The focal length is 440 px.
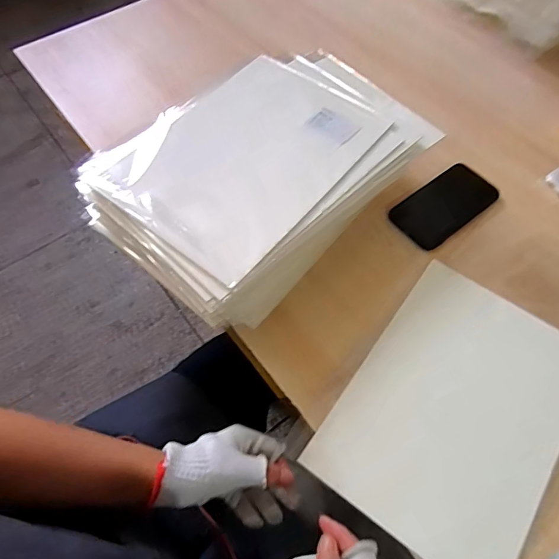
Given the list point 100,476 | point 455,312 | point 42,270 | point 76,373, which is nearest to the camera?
point 100,476

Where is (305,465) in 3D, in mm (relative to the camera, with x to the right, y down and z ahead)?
(26, 186, 440)

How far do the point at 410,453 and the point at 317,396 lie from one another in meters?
0.112

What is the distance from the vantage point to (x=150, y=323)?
134.8 cm

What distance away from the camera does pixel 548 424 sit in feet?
1.512

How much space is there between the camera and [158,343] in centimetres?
132.8

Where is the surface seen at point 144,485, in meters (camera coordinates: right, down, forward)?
(-0.117, 0.179, 0.381)

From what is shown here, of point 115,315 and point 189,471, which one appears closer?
point 189,471

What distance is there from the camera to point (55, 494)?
370 mm

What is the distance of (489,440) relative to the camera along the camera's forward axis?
46.3 centimetres

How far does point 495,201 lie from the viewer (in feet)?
1.943

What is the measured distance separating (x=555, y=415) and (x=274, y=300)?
322 millimetres

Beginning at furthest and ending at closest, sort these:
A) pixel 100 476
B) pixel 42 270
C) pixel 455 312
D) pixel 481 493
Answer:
1. pixel 42 270
2. pixel 455 312
3. pixel 481 493
4. pixel 100 476

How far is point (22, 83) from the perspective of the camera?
1713 millimetres

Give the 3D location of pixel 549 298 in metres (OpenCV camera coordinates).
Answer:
(0.330, 0.024, 0.538)

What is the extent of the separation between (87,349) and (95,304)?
5.60 inches

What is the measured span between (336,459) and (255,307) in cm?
17.6

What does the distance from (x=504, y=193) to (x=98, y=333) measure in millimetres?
1162

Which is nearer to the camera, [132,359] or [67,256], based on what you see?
[132,359]

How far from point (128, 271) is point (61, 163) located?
524 mm

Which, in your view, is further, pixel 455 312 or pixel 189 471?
pixel 455 312

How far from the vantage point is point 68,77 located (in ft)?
2.492

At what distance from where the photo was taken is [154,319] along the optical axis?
4.431ft
